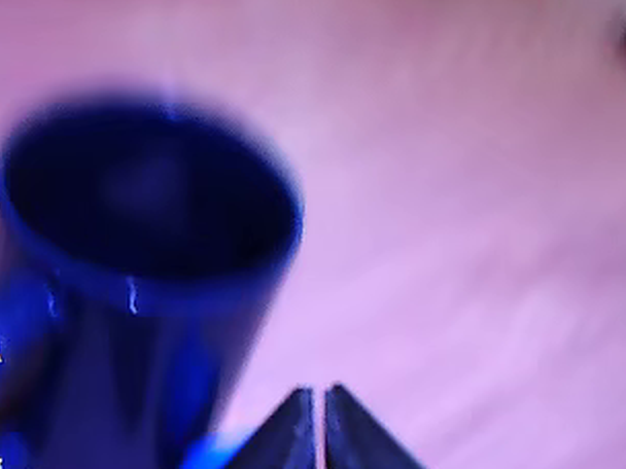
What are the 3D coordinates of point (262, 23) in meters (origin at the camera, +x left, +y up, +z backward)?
(0.027, 0.113, -0.493)

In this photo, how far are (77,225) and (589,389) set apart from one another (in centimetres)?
21.0

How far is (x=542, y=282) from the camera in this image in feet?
1.346

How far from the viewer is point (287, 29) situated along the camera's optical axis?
0.495 meters

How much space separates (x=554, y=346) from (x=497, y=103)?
0.168 metres

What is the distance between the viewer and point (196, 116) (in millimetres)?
272

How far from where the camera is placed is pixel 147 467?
27.1cm

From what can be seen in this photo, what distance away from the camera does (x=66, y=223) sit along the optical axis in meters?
0.287

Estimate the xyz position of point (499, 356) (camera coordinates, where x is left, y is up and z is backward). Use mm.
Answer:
(-73, -48, -370)

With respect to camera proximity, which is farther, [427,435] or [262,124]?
[262,124]

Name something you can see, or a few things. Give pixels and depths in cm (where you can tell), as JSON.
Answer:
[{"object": "capsule", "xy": [206, 463]}, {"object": "cup", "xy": [128, 303], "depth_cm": 21.4}]

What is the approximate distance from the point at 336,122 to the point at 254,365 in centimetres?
15.9

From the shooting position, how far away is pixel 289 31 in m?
0.494

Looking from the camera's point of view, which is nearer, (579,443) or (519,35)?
(579,443)

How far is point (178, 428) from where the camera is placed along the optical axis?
26.2 centimetres

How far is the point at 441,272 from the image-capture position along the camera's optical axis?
1.298 ft

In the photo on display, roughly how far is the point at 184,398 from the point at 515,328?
178mm

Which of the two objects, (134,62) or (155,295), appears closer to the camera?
(155,295)
